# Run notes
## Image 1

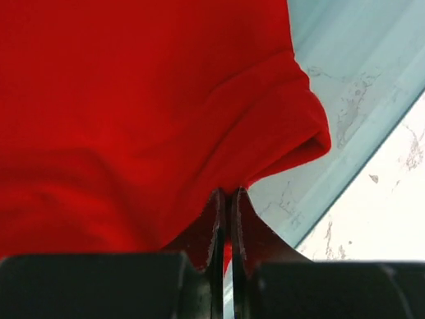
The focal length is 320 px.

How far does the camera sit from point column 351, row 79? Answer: about 23.5 cm
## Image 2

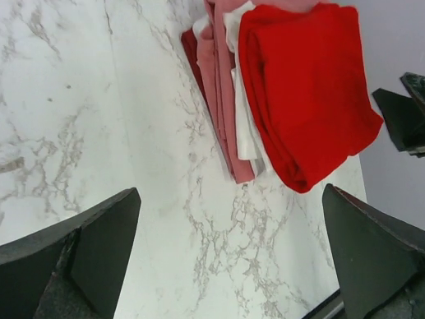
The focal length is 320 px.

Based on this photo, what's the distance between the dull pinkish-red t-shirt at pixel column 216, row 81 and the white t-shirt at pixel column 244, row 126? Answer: about 6.6 cm
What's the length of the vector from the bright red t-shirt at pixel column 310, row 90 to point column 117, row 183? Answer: about 25.4 cm
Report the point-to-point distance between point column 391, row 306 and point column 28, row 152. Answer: about 30.7 cm
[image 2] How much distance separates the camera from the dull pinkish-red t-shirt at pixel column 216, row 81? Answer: about 40.2 cm
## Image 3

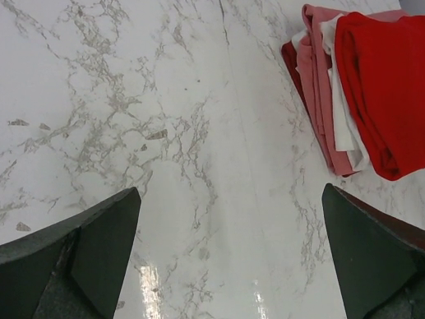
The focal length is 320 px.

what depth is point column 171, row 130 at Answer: about 36.0 cm
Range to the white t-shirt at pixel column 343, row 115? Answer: about 42.2 cm
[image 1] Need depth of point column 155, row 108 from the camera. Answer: about 20.2 cm
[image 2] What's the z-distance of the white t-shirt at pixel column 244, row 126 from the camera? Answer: about 40.3 cm
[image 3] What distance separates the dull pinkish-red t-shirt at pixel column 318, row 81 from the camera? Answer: about 43.9 cm
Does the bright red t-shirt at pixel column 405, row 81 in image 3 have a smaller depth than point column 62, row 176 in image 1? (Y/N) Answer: N
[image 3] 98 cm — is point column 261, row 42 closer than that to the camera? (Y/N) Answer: Y
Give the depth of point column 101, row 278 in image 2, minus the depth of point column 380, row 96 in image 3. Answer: -28.5 cm
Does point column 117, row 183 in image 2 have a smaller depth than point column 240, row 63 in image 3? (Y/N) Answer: Y
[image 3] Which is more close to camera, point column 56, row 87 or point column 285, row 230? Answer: point column 56, row 87
